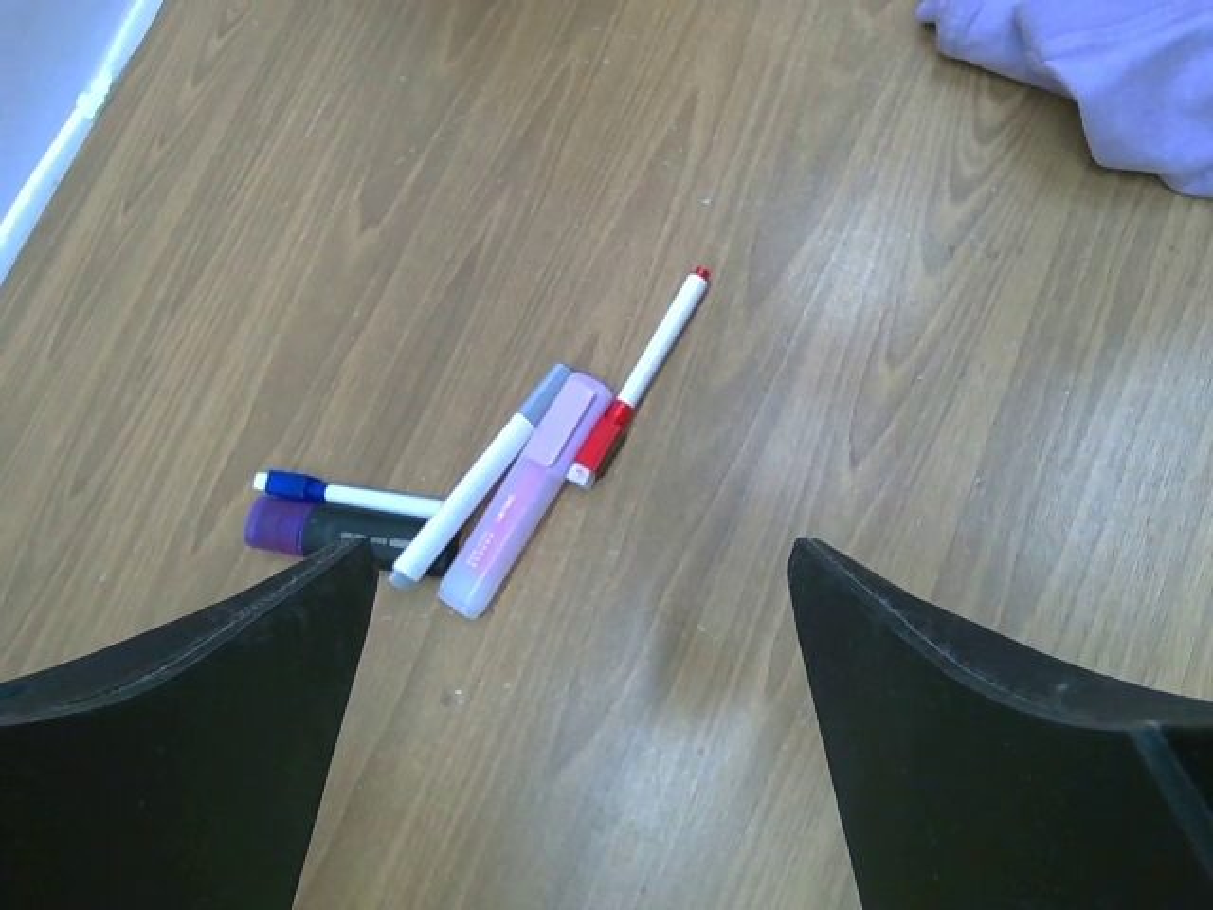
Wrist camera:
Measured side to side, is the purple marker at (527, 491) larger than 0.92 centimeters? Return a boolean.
True
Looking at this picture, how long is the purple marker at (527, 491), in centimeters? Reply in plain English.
A ruler laid along the purple marker at (527, 491) would read about 11.7 centimeters.
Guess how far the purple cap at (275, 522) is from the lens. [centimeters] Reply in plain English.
The camera is separated from the purple cap at (275, 522) by 35.2 centimeters.
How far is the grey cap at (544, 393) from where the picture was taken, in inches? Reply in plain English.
The range from the camera to the grey cap at (544, 393) is 13.2 inches.
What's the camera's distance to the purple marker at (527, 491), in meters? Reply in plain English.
The purple marker at (527, 491) has a depth from the camera of 0.325 meters.
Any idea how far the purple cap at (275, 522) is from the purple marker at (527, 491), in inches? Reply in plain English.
The 3D distance between the purple cap at (275, 522) and the purple marker at (527, 491) comes to 5.0 inches.
